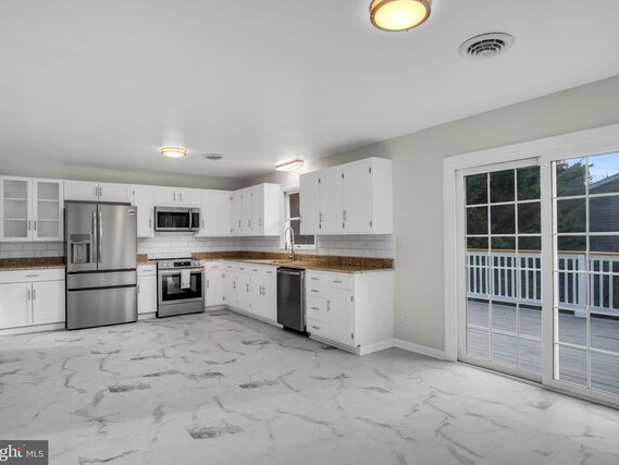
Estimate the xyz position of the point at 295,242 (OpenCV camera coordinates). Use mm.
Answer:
(-230, 161, 6517)

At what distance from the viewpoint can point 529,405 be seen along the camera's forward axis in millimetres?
2946

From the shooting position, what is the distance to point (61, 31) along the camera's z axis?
7.50 ft

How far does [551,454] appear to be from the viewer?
2.29 metres

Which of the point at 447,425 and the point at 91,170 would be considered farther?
the point at 91,170

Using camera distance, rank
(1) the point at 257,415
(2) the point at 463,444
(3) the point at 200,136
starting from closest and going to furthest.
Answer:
(2) the point at 463,444, (1) the point at 257,415, (3) the point at 200,136

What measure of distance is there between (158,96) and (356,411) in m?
2.97

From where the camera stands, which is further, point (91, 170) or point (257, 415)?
point (91, 170)

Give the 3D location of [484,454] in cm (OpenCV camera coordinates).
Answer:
(104, 132, 231)

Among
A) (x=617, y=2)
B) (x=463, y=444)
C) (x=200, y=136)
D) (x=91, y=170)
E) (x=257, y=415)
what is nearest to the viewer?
(x=617, y=2)

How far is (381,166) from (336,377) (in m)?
2.39

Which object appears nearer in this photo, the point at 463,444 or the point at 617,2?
the point at 617,2

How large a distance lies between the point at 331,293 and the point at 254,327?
5.52ft

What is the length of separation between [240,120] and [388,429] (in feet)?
10.1

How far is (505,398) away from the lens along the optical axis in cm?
309

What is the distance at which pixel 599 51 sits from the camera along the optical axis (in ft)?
8.17

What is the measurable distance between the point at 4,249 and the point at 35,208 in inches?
29.7

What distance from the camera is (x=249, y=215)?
23.0 feet

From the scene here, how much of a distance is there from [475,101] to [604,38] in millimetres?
1134

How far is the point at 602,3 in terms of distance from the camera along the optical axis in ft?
6.54

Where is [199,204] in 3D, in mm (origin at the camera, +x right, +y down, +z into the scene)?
(-1992, -514, 7222)

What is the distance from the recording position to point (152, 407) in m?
3.05

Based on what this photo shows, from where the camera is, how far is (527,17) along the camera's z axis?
211cm
